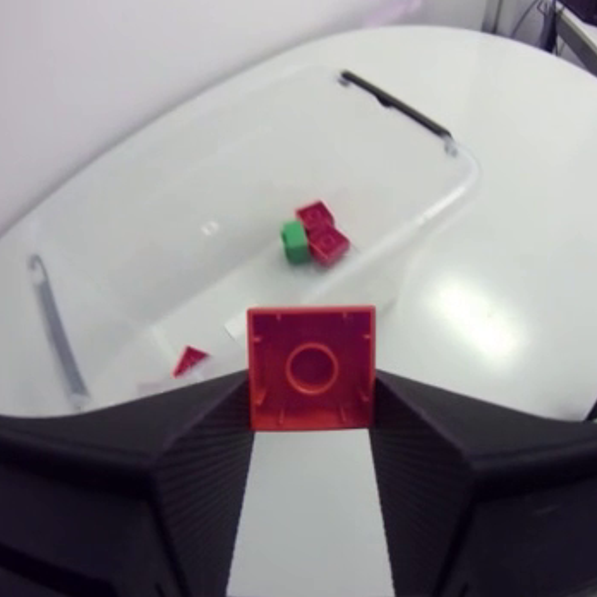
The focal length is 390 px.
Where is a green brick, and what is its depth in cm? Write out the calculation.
Pixel: (295, 241)
Edge pixels: (290, 221), (300, 263)
Apparent span = √((300 − 290)² + (263 − 221)²) = 43 px
Physical span ≈ 4.3 cm
Distance from the camera = focal length × physical span / apparent span = 390 × 4.3 / 43 = 39.0 cm
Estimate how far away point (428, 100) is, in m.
0.54
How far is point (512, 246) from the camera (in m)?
0.40
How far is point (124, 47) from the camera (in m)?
0.45
